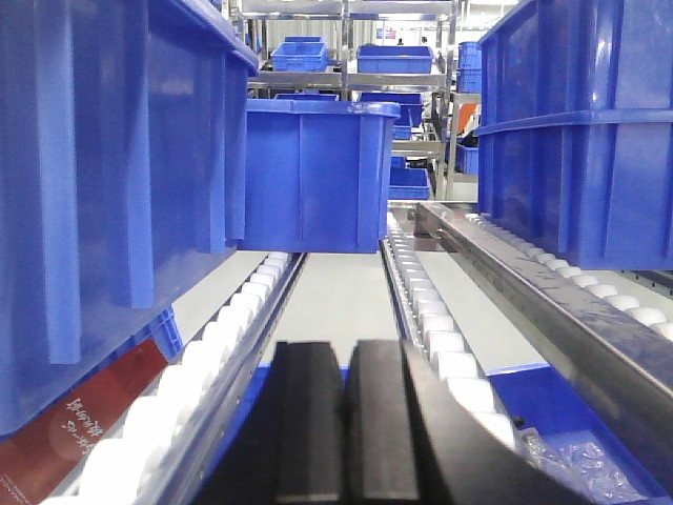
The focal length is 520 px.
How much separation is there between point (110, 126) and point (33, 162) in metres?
0.05

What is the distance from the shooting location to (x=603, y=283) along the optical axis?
0.46 m

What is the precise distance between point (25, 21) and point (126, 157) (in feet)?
0.23

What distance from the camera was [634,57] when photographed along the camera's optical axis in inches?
21.08

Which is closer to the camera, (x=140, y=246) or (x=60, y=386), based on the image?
(x=60, y=386)

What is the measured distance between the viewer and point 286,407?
8.8 centimetres

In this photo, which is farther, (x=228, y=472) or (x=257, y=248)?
(x=257, y=248)

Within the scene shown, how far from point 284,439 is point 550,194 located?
0.64m

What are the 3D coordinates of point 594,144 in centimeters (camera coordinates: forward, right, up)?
(55.3, 27.5, 9.7)

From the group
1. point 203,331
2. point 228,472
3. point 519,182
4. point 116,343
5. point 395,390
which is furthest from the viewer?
point 519,182

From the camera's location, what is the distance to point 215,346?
32.4 cm

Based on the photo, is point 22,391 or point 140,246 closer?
point 22,391

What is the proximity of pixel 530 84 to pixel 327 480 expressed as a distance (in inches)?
29.35

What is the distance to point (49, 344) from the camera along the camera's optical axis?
7.47 inches

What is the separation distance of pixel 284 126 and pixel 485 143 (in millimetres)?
528

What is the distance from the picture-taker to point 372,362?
101 mm

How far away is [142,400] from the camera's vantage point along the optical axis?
9.82 inches

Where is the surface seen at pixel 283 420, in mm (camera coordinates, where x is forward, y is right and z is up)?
(85, -8, -30)

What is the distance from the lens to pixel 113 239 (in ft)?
0.79

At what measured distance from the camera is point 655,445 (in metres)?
0.24

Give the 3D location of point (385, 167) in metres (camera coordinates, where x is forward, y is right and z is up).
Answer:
(0.606, 0.059, 0.080)

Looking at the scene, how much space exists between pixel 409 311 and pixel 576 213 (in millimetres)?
273

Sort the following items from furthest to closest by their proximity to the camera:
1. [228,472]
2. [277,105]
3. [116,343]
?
[277,105], [116,343], [228,472]
